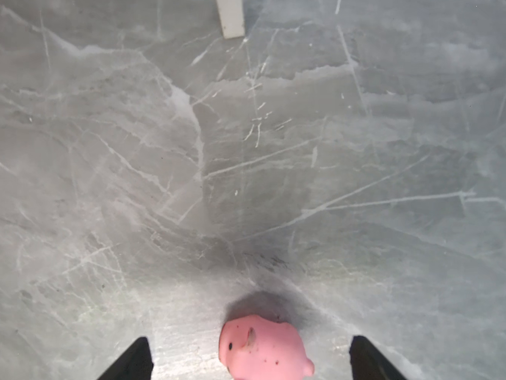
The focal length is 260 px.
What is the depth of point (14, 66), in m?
0.15
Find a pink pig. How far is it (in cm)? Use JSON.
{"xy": [263, 357], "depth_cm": 12.5}
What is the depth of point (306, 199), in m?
0.15
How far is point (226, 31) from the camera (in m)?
0.14
